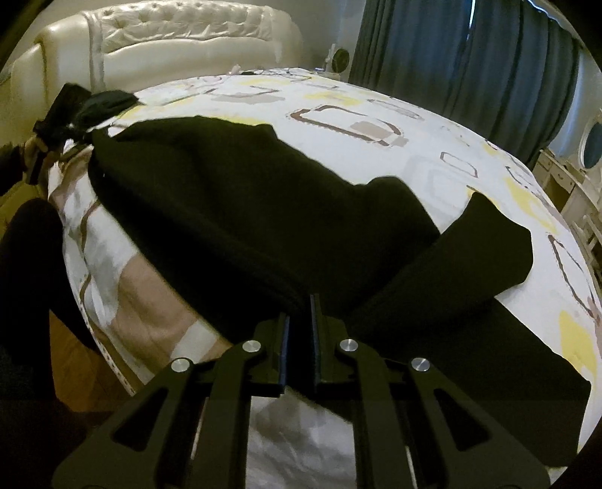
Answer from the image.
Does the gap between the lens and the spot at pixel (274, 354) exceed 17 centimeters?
nope
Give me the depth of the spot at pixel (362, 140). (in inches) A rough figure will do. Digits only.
17
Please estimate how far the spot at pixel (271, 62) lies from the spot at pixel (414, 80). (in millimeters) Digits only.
1947
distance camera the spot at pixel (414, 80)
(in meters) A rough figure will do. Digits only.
2.09
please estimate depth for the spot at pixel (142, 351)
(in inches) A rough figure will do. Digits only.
5
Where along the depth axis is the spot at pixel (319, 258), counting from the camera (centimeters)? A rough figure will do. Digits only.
16
